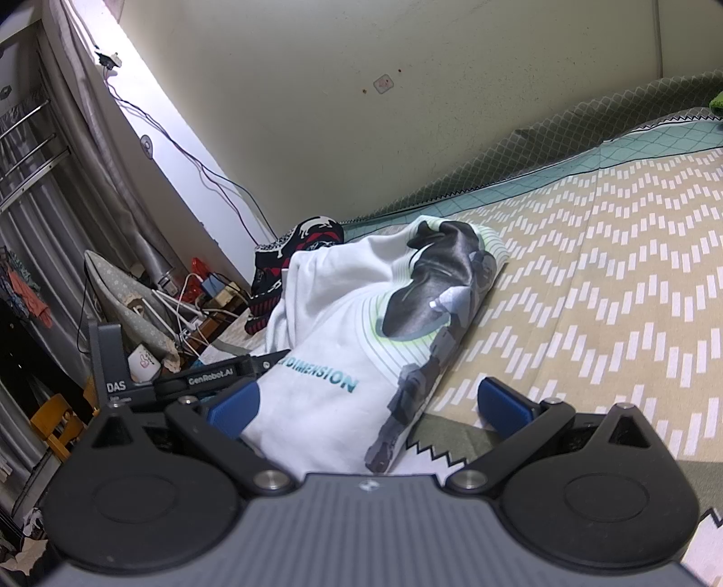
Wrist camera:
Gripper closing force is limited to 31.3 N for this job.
[request] Estimate how far the spot at (418, 110) lies from the point at (131, 312) in the physical scene. Measure in millimeters.
[reply] 811 mm.
[request] How far from the camera would you say the point at (131, 312) is? Measure in millimeters.
[reply] 714 mm.
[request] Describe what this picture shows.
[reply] A robot gripper with black and blue fingers is in front of a crumpled white printed garment lying on a patterned bed cover, with a plain wall, grey curtains and assorted clutter behind.
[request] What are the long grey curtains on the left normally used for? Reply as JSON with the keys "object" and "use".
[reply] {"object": "curtains", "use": "covering a window or opening to block light and give privacy"}
[request] So which is further, the spot at (564, 266) or the spot at (152, 60)?
[reply] The spot at (152, 60).
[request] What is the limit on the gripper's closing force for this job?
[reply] 31.3 N
[request] Camera distance of the spot at (273, 94)? Measure in millimeters.
[reply] 573 mm.
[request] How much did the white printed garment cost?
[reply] The photo can't tell us what the garment cost.
